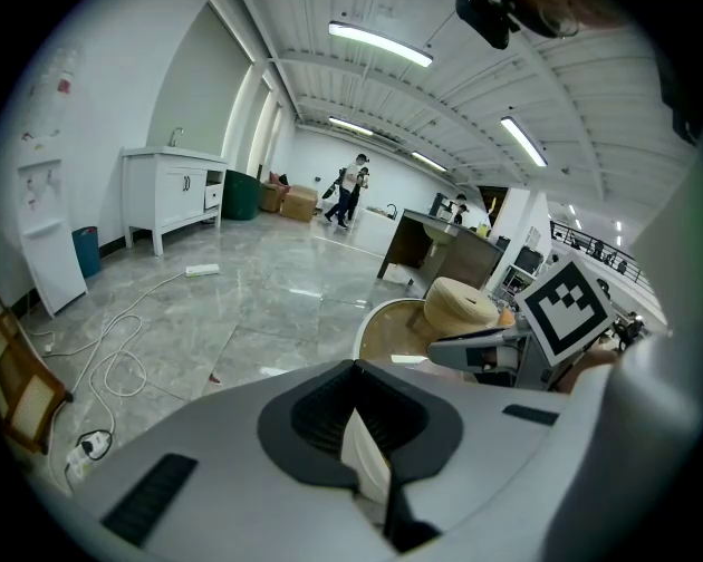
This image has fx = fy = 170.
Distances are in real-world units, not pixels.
Q: Checking: how far is the spot at (373,217) from the spot at (288,224)? Answer in a sentence.
A: The estimated distance from the spot at (288,224) to the spot at (373,217) is 138.6 cm.
Q: How distant is the spot at (439,239) from the spot at (440,197)? Answer in a sentence.
A: A string stretched from the spot at (440,197) to the spot at (439,239) would measure 30.2 cm.
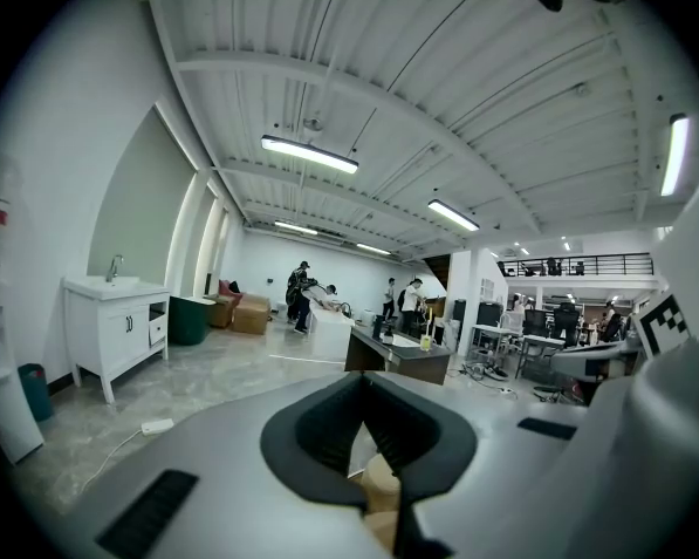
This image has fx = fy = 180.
Q: Checking: how far is the spot at (390,168) from the spot at (254,218)? Answer in a sentence.
A: The estimated distance from the spot at (254,218) to the spot at (390,168) is 397.4 cm.
Q: How distant is the spot at (234,212) from the spot at (206,265)? Answer in a sentence.
A: A string stretched from the spot at (206,265) to the spot at (234,212) would measure 164.3 cm.
